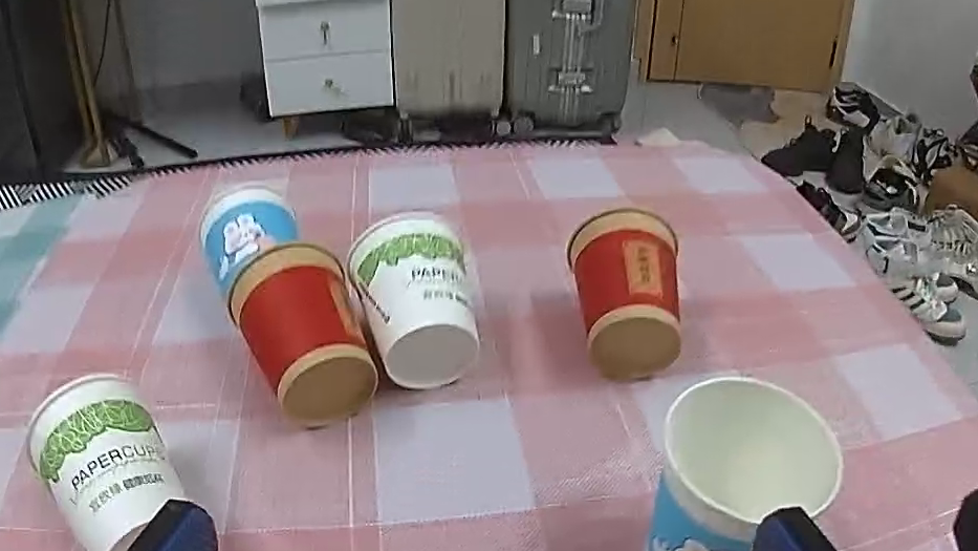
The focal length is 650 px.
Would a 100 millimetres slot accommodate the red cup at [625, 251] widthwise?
yes
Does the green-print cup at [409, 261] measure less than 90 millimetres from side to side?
yes
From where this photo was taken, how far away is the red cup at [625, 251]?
367 millimetres
